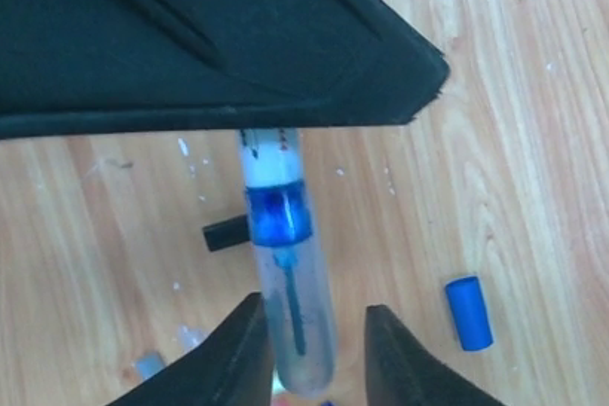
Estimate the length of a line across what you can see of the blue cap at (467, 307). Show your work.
Physical span ≈ 3.3 cm
Endpoints: (460, 278), (479, 348)
Span in the image = √((479 - 460)² + (348 - 278)²) = 73 px
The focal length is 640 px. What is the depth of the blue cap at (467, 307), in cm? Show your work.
Depth = focal length × physical span / span in the image = 640 × 3.3 / 73 = 28.9 cm
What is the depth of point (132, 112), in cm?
10.2
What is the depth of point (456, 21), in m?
0.281
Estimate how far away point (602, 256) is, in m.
0.285
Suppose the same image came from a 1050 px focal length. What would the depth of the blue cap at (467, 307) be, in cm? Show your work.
Depth = focal length × physical span / span in the image = 1050 × 3.3 / 73 = 47.5 cm
